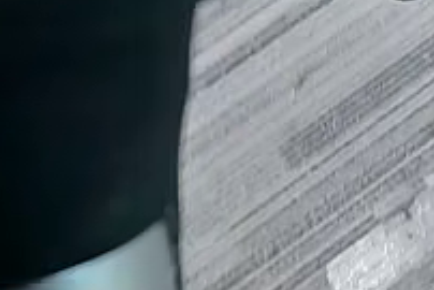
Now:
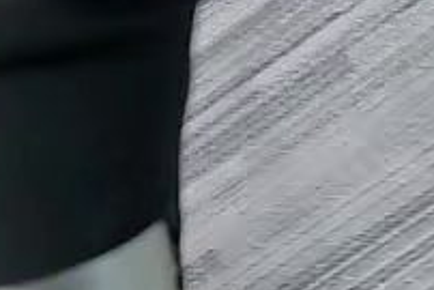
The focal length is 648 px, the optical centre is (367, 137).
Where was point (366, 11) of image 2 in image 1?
hidden
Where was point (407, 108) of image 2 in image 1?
[213, 186]
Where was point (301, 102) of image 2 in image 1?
hidden
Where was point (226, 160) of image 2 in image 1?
hidden
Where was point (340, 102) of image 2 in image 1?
hidden
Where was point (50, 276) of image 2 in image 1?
on the gripper
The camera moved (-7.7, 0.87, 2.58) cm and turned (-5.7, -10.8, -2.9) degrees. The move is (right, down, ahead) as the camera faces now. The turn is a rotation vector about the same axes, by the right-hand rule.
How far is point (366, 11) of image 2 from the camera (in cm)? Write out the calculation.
Match in image 1: hidden, so can't triangulate
Depth by eye ≈ 73.8 cm
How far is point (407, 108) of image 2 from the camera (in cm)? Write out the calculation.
Match in image 1: (213, 186)
Lens distortion: small
With the camera's turn undone = (213, 186) rotated by (5.7, 10.8, 2.9) degrees = (338, 116)
Disparity in x = 338 - 407 = -69 px
Pixels from centre = 338 - 367 = -29 px
Depth = (focal length * move right - pixels from centre * move ahead) / disparity = (648 * (-7.7) - (-29) * 2.58) / (-69) = (-4989.6 - (-74.82)) / (-69) = -4914.78 / (-69) = 71.2 cm
